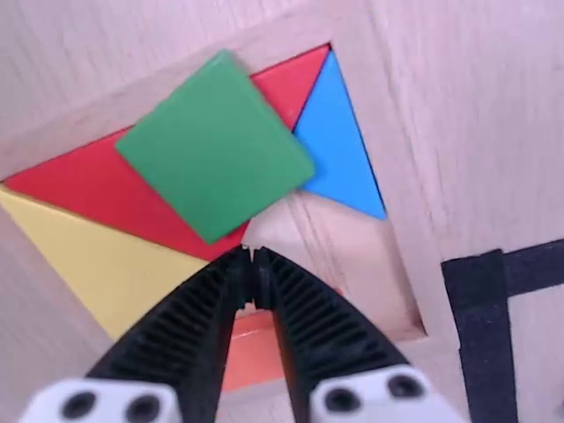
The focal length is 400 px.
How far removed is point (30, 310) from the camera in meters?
0.14

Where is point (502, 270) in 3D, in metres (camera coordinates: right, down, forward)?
(0.074, 0.021, 0.132)

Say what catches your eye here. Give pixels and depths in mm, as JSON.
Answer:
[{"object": "red triangle", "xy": [89, 189], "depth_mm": 119}, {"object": "wooden tray", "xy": [388, 159], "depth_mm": 115}]

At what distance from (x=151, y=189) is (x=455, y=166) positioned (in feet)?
0.29

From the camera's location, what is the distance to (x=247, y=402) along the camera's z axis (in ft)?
0.53

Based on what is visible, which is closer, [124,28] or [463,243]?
[124,28]

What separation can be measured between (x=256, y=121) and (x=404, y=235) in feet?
0.20

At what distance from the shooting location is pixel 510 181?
118 millimetres

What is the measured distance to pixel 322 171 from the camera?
0.12 metres

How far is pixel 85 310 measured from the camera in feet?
0.47

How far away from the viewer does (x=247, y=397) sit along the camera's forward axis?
0.528ft

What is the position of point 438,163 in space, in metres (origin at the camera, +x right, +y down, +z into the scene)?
(0.047, -0.012, 0.116)

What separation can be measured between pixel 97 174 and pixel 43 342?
2.98 inches

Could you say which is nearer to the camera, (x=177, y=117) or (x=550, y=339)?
(x=177, y=117)

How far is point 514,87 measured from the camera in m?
0.11

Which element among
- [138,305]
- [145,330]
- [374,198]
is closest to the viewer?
[145,330]

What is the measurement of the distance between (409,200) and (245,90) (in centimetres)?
5.9

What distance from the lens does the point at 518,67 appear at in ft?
0.34
